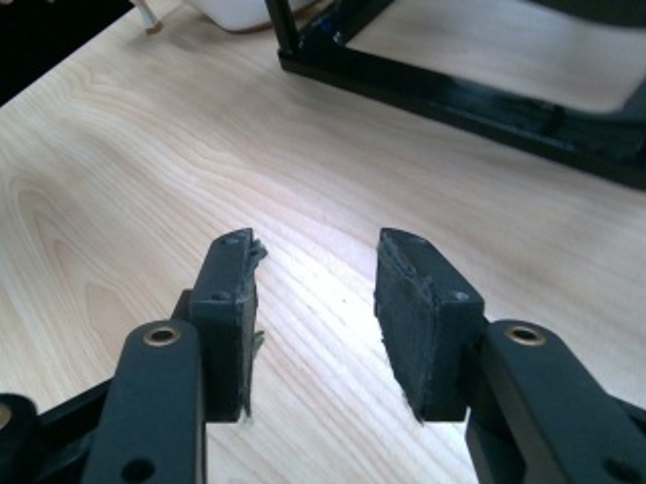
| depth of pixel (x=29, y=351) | 251 mm |
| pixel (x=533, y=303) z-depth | 200 mm |
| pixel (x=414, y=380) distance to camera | 88 mm |
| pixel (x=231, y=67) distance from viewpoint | 369 mm |
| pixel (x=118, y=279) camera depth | 266 mm |
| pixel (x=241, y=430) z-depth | 197 mm |
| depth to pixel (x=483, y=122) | 253 mm |
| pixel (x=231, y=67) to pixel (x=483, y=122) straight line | 220 mm |
